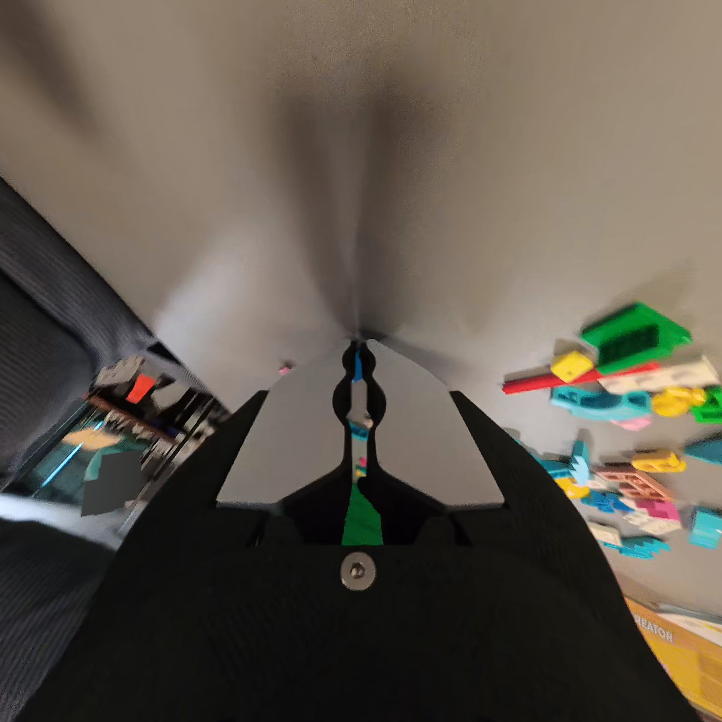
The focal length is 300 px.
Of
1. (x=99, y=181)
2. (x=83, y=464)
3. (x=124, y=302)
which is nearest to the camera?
(x=99, y=181)

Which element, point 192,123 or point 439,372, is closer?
point 192,123

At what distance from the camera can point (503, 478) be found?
0.07 m

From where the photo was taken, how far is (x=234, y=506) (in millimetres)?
64

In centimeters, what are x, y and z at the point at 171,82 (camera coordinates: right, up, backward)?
(-5.1, 7.5, -8.2)

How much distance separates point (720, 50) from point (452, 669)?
9.3 centimetres

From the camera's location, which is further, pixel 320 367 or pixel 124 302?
pixel 124 302

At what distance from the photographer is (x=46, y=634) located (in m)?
0.16

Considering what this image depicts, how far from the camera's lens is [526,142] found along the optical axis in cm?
6.0

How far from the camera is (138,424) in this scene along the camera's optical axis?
2438 millimetres

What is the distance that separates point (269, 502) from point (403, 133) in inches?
3.40

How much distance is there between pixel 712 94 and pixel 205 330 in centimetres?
25.3

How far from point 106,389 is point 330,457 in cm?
296.9

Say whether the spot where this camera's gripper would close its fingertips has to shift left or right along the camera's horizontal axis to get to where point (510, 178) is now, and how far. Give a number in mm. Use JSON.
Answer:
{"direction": "right", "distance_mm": 33}

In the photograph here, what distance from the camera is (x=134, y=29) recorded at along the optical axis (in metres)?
0.07

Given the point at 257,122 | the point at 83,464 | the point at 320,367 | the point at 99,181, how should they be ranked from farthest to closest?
the point at 83,464 > the point at 99,181 > the point at 320,367 > the point at 257,122

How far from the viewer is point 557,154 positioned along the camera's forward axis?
60 millimetres

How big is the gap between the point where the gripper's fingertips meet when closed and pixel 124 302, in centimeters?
23.6

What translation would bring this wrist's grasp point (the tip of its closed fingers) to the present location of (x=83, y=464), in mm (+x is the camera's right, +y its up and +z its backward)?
(-2974, -1121, -3100)

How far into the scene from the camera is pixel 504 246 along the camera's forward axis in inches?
3.11

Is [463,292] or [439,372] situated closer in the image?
[463,292]

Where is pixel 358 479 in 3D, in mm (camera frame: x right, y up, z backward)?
(-3, -172, -441)

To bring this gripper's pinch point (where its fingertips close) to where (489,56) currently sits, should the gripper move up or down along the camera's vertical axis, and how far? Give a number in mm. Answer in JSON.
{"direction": "up", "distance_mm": 45}

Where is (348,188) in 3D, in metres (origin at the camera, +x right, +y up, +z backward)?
(-0.004, 0.048, -0.085)

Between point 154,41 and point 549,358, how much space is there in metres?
0.14

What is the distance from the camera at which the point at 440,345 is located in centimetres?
12.4

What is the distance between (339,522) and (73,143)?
30.5cm
